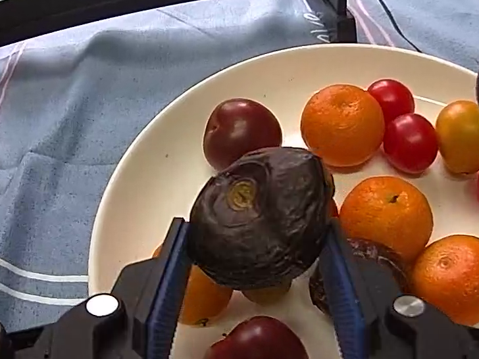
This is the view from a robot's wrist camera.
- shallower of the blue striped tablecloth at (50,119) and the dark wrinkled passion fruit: The dark wrinkled passion fruit.
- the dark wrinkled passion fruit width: 0.038 meters.
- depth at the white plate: 0.205 meters.
